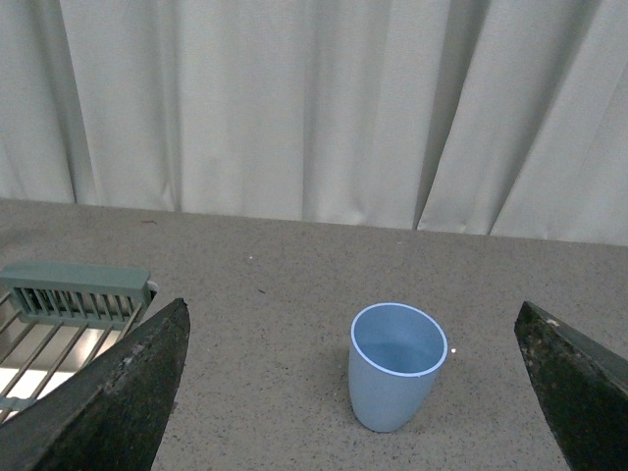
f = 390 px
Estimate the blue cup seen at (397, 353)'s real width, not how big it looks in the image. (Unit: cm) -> My estimate is 7.5 centimeters.
